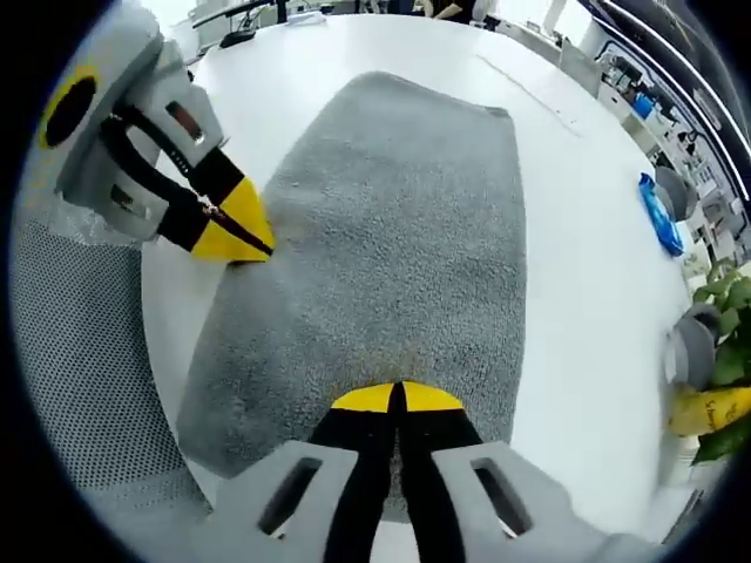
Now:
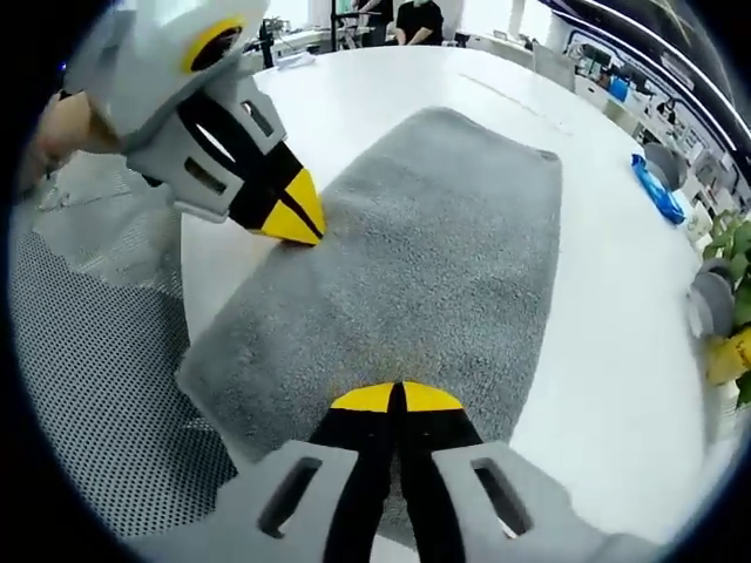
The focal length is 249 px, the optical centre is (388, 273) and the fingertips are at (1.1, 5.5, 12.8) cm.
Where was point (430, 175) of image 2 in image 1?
[378, 151]
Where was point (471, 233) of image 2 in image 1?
[434, 212]
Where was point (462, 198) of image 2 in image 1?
[417, 173]
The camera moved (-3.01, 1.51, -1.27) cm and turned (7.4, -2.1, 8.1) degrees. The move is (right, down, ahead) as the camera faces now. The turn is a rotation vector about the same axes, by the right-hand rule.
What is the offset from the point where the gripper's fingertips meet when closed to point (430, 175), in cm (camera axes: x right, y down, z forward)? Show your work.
In image 1: (378, 151)
Lens distortion: too large to triangulate
Depth ~ 18.9 cm
Right of the camera ~ 3.3 cm
Down from the camera ~ -8.0 cm
From the fingertips = (right, down, depth) - fingertips = (3.3, -8.0, 18.9) - (1.1, 5.5, 12.8) = (2.2, -13.5, 6.1) cm
Between the fingers? no
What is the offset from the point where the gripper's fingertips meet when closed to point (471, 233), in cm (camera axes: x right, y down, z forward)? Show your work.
In image 1: (434, 212)
Lens distortion: too large to triangulate
Depth ~ 16.7 cm
Right of the camera ~ 5.8 cm
Down from the camera ~ -2.8 cm
From the fingertips = (right, down, depth) - fingertips = (5.8, -2.8, 16.7) - (1.1, 5.5, 12.8) = (4.7, -8.3, 3.9) cm
Between the fingers? no
